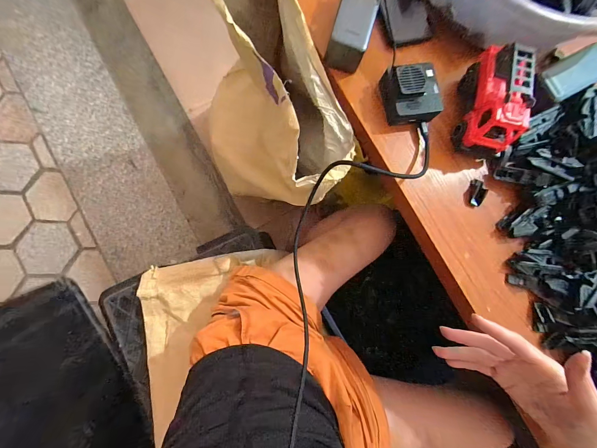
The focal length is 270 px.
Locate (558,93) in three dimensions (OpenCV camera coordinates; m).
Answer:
(0.395, -0.198, 0.417)

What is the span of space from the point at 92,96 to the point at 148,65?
0.249 meters

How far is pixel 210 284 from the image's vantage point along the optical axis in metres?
0.660

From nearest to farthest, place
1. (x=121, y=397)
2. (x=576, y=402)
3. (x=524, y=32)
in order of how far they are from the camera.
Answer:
(x=576, y=402) → (x=524, y=32) → (x=121, y=397)

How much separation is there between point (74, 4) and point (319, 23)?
1.323 m

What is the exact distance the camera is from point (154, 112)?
3.452 ft

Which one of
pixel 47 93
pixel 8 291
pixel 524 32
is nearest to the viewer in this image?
pixel 524 32

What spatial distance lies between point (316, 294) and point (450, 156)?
334 millimetres

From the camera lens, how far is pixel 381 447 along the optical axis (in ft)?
1.616

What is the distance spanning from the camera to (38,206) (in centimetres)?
98.8

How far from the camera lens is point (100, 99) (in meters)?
1.066

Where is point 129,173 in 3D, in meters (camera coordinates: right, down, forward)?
(-0.639, -0.189, 1.035)

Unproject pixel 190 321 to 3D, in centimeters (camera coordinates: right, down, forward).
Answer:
(-25.4, 23.0, 64.4)

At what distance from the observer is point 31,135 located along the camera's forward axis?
40.31 inches

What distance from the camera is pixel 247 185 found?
598 mm

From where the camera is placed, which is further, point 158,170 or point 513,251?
point 158,170

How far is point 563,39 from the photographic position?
1.535ft

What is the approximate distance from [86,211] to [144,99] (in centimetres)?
47.5

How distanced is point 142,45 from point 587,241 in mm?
1419

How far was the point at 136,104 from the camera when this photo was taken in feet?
3.504

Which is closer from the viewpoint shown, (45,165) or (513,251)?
(513,251)

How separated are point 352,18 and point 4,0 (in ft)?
5.175

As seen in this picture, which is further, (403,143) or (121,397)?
(121,397)
